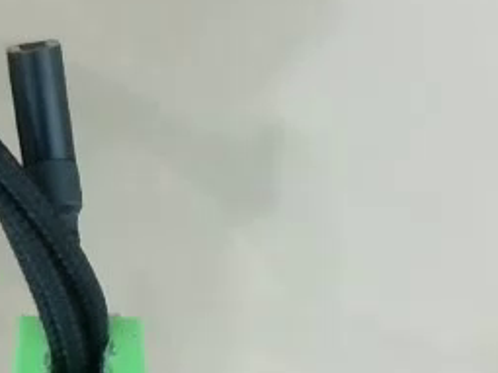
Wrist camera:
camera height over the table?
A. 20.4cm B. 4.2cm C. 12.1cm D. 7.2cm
A
